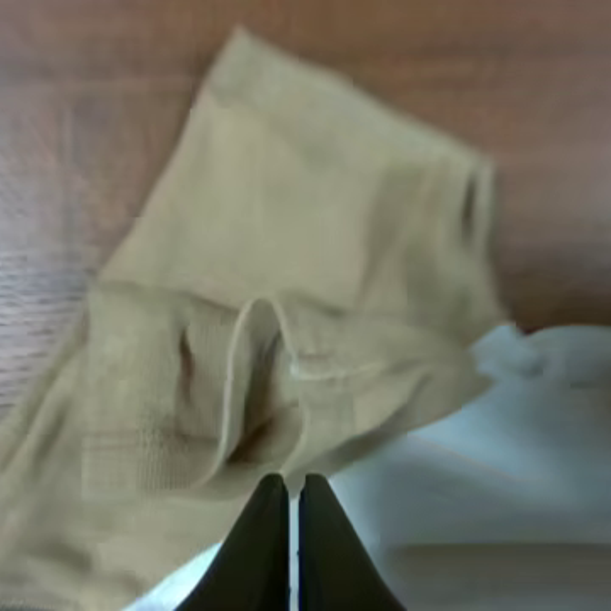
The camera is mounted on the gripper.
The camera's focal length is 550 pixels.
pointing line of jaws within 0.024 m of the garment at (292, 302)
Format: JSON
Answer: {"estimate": true}
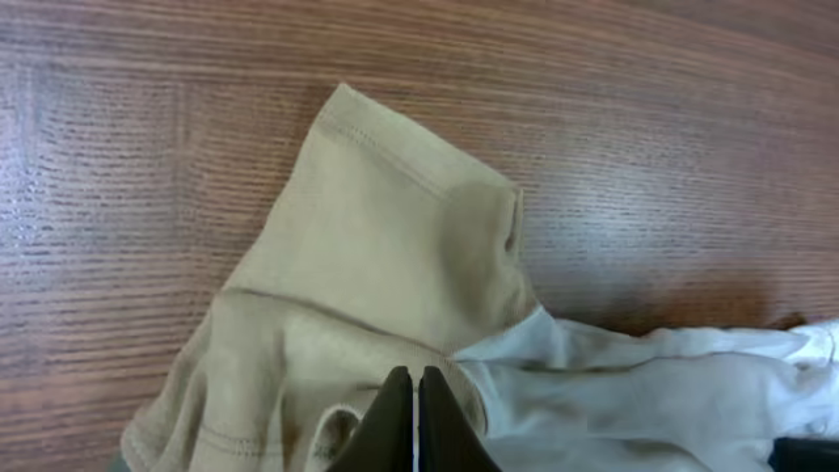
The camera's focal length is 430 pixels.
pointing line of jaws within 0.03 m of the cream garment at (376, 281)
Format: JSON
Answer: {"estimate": true}
